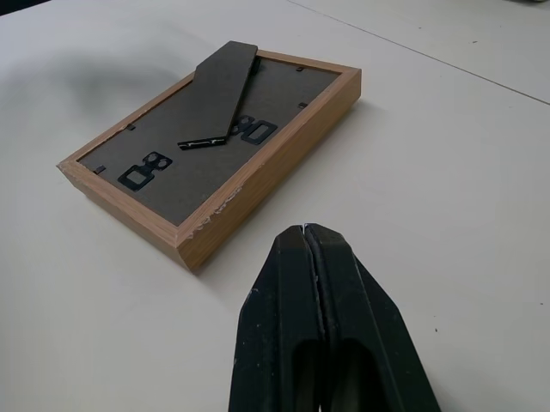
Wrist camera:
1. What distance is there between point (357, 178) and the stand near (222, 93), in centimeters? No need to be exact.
approx. 10 centimeters
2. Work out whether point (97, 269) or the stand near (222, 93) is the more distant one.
the stand near (222, 93)
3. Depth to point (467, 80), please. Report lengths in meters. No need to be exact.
approx. 0.23 meters
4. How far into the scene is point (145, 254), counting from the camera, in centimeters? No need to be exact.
approx. 17 centimeters
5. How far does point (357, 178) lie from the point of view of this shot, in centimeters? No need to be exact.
approx. 19 centimeters
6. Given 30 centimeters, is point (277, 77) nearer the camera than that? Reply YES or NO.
YES
